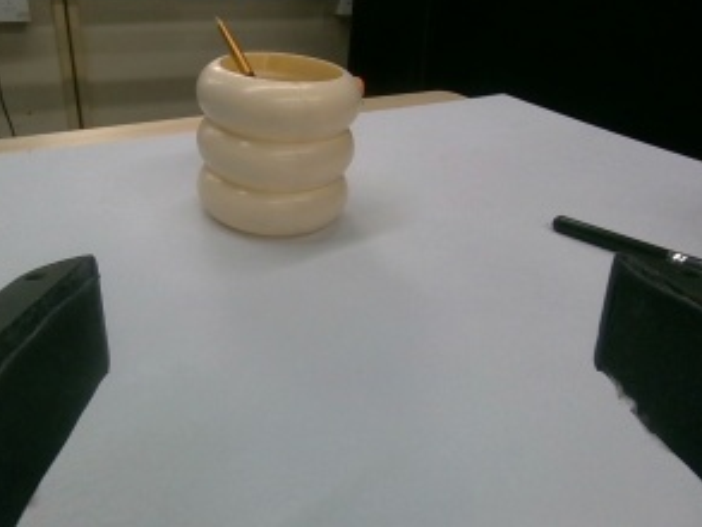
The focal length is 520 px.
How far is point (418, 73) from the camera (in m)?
1.561
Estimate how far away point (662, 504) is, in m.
0.194
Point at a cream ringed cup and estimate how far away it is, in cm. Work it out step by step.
Position in the image: (276, 144)
Opposite edges: (197, 144), (353, 144)
Apparent span = 353 − 197 = 156 px
Actual span ≈ 9.7 cm
Depth = focal length × actual span ÷ apparent span = 520 × 9.7 ÷ 156 = 32.3 cm
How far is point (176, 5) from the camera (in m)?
1.488
